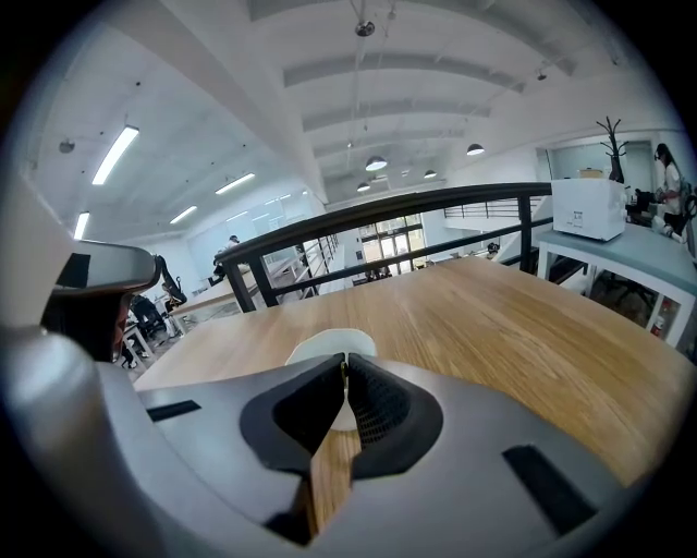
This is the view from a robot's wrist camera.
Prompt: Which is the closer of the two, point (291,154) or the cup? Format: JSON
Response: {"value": "cup"}

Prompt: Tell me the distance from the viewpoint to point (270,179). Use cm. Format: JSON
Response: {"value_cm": 400}

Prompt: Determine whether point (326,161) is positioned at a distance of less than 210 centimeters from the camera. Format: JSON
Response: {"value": false}

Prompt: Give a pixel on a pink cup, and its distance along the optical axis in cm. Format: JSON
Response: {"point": null, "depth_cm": null}

